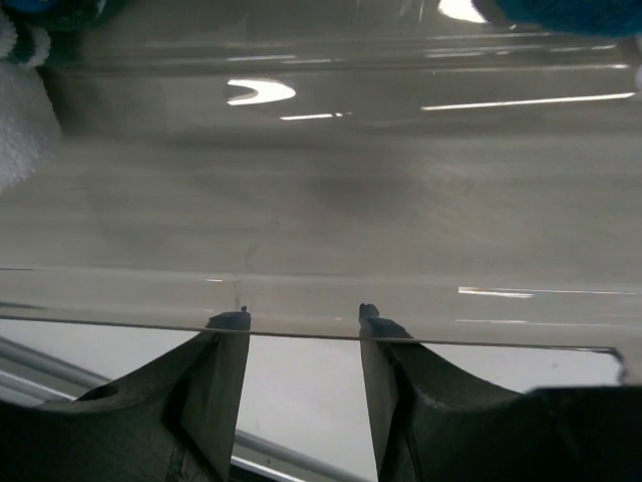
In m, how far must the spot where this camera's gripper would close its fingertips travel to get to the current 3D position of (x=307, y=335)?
0.092

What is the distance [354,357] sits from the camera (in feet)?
0.766

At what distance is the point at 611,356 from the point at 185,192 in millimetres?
266

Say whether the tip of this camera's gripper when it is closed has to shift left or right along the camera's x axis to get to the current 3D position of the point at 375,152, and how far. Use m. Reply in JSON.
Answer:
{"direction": "right", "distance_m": 0.031}

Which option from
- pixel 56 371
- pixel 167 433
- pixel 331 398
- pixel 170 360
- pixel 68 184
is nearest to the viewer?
pixel 167 433

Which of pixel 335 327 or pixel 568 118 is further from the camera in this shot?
pixel 335 327

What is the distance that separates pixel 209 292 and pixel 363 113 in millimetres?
140

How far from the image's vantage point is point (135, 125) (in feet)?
0.635

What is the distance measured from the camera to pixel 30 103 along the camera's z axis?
0.174 meters

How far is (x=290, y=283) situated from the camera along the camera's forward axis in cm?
22.7

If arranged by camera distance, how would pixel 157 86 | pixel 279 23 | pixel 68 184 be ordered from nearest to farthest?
1. pixel 279 23
2. pixel 157 86
3. pixel 68 184

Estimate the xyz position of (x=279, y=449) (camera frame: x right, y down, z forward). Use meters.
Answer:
(-0.036, 0.151, 0.287)

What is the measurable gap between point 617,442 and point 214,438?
8.9 cm

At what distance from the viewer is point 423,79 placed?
0.544ft

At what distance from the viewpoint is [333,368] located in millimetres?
239

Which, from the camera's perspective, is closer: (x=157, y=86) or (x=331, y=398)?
(x=157, y=86)

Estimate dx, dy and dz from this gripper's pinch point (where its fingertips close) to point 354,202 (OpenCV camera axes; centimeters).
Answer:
(2.2, -4.5, 4.9)

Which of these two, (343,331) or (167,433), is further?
(343,331)

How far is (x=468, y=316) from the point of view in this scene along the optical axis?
226mm

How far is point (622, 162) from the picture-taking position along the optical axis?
175mm

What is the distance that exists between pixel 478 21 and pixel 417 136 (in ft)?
0.163

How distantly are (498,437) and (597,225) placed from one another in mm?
189

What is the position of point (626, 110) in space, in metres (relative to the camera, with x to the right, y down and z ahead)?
(0.127, -0.057, 0.165)

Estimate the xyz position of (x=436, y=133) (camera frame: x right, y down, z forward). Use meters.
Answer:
(0.049, -0.050, 0.176)

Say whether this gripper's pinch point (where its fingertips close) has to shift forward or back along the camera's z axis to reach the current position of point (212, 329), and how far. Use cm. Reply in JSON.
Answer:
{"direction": "back", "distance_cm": 3.3}

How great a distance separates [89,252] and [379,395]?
0.689 feet

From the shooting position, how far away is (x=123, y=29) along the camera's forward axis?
169 mm
